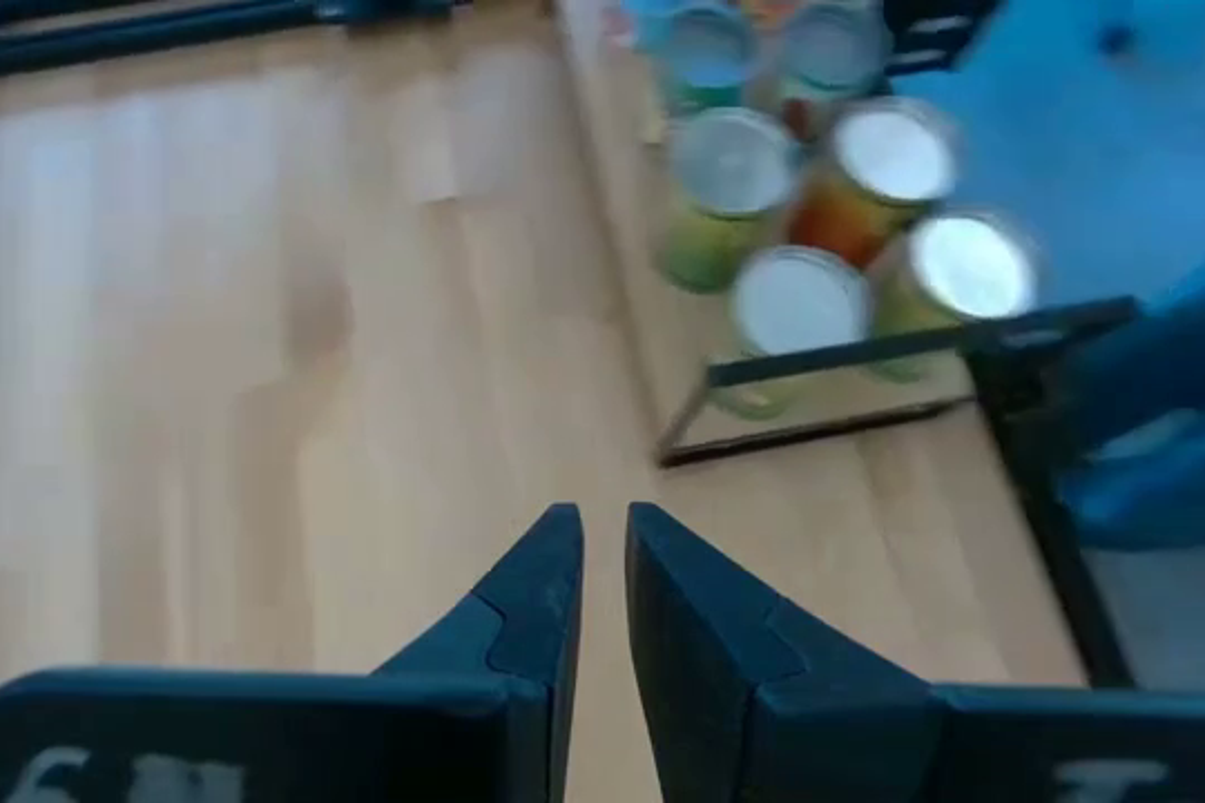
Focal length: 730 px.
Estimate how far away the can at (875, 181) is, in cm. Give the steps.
Real span ≈ 6.5 cm
Edge pixels: (823, 158), (933, 206)
Apparent span = sqrt((933 - 823)^2 + (206 - 158)^2) = 120 px
Distance = focal length * real span / apparent span = 730 * 6.5 / 120 = 39.5 cm
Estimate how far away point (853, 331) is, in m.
0.371
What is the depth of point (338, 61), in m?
0.595
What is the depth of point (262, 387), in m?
0.510
